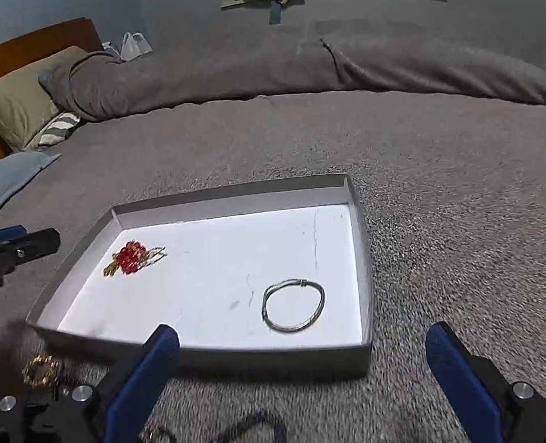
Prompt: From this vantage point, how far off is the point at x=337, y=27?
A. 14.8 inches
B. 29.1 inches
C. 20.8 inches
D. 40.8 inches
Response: D.

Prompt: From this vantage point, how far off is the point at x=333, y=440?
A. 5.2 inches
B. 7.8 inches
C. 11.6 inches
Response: A.

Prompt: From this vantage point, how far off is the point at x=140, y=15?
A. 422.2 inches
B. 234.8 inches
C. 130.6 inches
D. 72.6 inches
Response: D.

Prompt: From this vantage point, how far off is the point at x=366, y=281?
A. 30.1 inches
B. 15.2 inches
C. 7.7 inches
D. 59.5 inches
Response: C.

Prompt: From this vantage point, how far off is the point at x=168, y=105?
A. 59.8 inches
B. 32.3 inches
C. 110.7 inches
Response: B.

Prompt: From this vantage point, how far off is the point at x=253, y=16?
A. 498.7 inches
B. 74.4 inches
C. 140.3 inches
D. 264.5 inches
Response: B.

